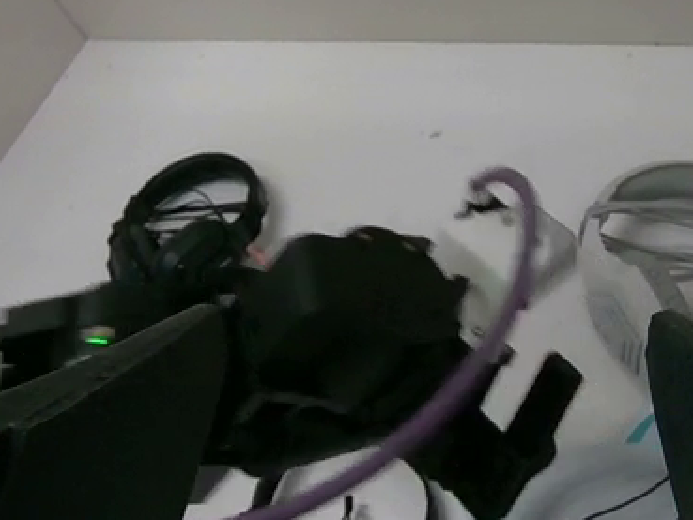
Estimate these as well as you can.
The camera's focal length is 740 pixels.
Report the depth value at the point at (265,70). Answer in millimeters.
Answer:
The depth is 943 mm.
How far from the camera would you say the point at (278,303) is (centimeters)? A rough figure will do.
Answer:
Estimated at 27 cm.
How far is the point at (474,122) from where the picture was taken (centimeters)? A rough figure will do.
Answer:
78 cm.
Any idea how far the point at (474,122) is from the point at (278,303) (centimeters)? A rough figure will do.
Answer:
I'd say 56 cm.
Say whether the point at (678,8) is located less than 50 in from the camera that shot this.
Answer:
Yes
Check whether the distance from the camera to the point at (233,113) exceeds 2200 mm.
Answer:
No
